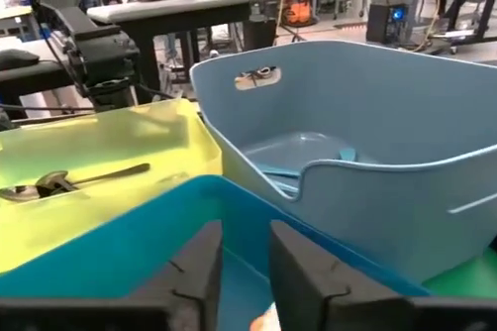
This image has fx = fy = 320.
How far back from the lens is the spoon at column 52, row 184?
38.1 cm

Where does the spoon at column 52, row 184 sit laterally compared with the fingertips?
Left by 20.0 cm

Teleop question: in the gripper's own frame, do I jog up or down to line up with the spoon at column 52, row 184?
Down

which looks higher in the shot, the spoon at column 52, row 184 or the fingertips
The spoon at column 52, row 184

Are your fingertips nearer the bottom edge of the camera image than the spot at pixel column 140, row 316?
No

